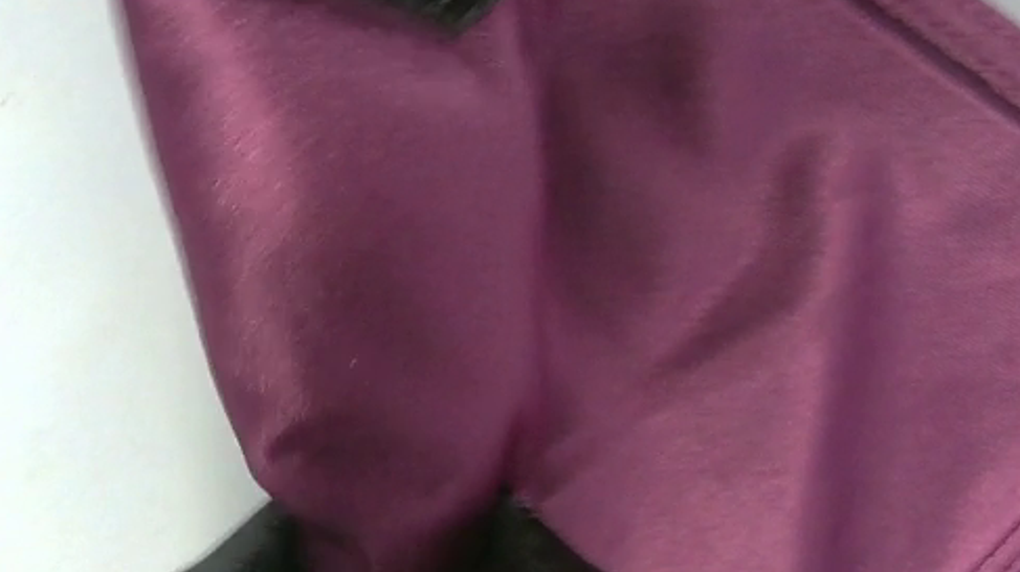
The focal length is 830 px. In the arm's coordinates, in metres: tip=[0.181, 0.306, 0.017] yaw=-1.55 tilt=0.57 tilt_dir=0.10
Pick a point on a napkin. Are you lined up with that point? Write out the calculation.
Napkin: pixel (727, 288)
Going straight down, the gripper lands at: (388, 499)
Error right in the image ≈ 0.058 m
Error up in the image ≈ 0.037 m
Image right, in the arm's axes = (cos(yaw), sin(yaw)) = (cos(-1.55), sin(-1.55)) = (0.021, -1.000)
Image up, in the arm's axes = (-sin(yaw), cos(yaw)) = (1.000, 0.021)
Move = error right × image right + error up × image up = 0.058 × (0.021, -1.000) + 0.037 × (1.000, 0.021) = (0.038, -0.057) m
Target = tip + move = (0.181, 0.306) + (0.038, -0.057) = (0.219, 0.249) m
Length of the move = √(0.038² + (-0.057)²) = 0.069 m
Lined up (within 0.02 m)? 0.069 ≥ 0.02, so no
